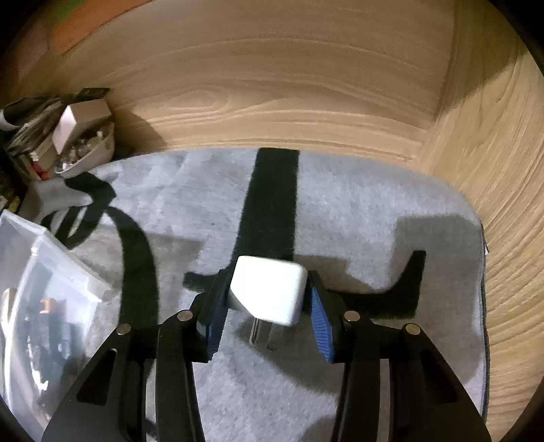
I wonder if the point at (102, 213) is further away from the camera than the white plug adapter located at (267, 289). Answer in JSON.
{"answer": true}

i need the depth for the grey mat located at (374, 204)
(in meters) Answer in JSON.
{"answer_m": 0.155}

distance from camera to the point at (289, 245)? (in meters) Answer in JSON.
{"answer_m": 0.147}

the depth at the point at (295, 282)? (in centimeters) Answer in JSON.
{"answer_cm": 9.4}

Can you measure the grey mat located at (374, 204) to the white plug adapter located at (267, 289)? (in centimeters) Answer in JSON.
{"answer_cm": 11.7}

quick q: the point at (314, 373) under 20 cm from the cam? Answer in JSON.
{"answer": true}

